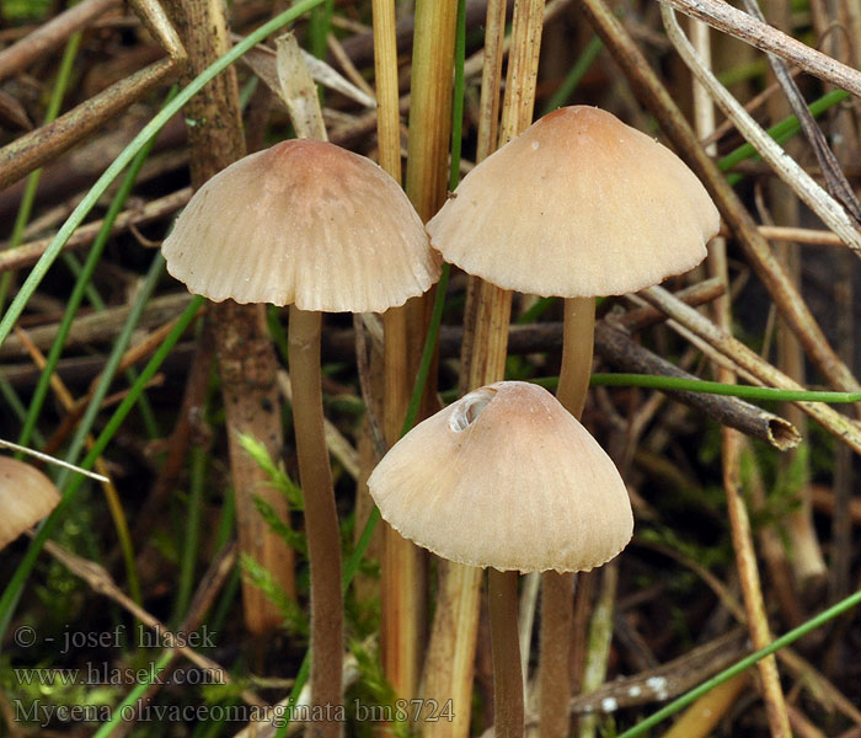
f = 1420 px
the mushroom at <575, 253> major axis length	41 mm
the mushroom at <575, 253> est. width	17 mm
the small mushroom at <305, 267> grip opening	17 mm
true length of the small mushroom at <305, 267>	38 mm
